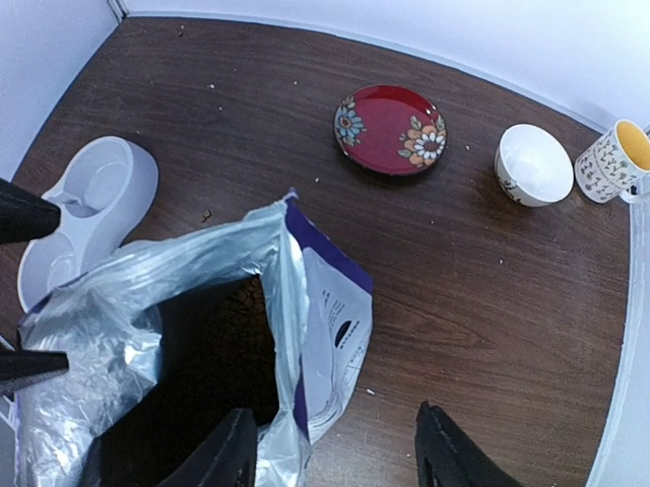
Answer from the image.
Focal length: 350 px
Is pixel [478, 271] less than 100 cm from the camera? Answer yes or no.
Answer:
yes
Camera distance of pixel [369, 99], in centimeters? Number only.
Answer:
47.8
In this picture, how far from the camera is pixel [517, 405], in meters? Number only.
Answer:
0.359
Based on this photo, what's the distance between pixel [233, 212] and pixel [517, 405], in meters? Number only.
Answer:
0.447
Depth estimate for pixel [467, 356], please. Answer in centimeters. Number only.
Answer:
38.1
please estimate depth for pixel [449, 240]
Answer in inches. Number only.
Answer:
16.7
